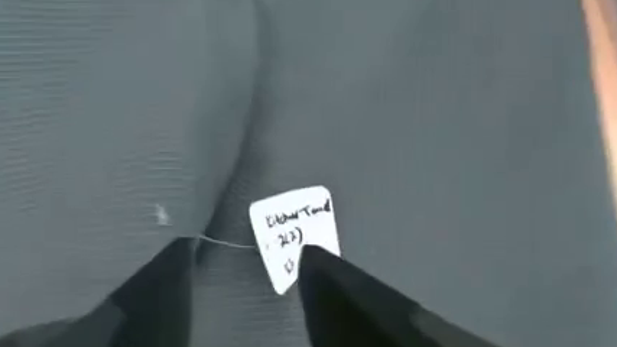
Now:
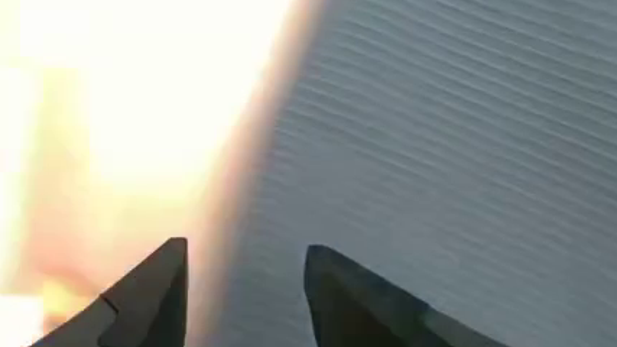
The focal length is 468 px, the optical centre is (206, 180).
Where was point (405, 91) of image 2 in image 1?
[98, 186]
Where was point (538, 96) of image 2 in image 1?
[189, 167]
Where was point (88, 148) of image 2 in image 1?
out of view
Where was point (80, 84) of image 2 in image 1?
out of view
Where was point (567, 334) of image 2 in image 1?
[251, 329]
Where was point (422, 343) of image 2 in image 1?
on the gripper
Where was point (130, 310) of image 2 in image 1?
on the gripper
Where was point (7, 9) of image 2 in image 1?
out of view
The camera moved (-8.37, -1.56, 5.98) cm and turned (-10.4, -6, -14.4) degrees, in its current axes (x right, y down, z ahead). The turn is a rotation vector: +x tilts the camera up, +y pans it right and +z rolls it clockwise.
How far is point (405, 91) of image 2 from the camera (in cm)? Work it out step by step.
Same point in image 1: (98, 186)
Lens distortion: small
Corrected for the turn = (98, 186) rotated by (10.4, 6, 14.4) degrees = (159, 81)
Disparity in x = 159 - 405 = -246 px
Pixels from centre = 159 - 206 = -47 px
Depth = (focal length * move right - pixels from centre * move ahead) / disparity = (468 * (-8.37) - (-47) * 5.98) / (-246) = (-3917.16 - (-281.06)) / (-246) = -3636.1 / (-246) = 14.8 cm
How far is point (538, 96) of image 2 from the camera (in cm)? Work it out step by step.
Same point in image 1: (189, 167)
Lens distortion: small
Corrected for the turn = (189, 167) rotated by (10.4, 6, 14.4) degrees = (253, 84)
Disparity in x = 253 - 538 = -285 px
Pixels from centre = 253 - 206 = 47 px
Depth = (focal length * move right - pixels from centre * move ahead) / disparity = (468 * (-8.37) - 47 * 5.98) / (-285) = (-3917.16 - 281.06) / (-285) = -4198.22 / (-285) = 14.7 cm
